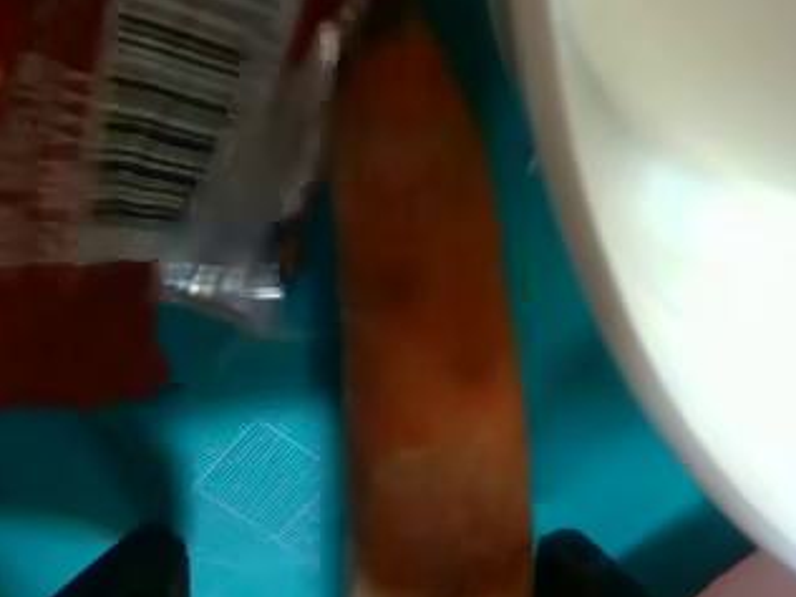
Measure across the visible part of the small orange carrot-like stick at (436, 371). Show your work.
Real size ≈ 1.6 cm
Edge pixels: (345, 374), (517, 370)
Size in pixels = sqrt((517 - 345)^2 + (374 - 370)^2) = 172 px
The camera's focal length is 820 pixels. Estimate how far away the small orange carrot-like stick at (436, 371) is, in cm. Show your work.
Depth = focal length * real size / size in pixels = 820 * 1.6 / 172 = 7.6 cm
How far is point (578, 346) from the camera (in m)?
0.096
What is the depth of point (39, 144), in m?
0.068
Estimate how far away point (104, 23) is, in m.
0.070
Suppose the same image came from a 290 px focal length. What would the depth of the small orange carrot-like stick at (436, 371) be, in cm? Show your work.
Depth = focal length * real size / size in pixels = 290 * 1.6 / 172 = 2.7 cm
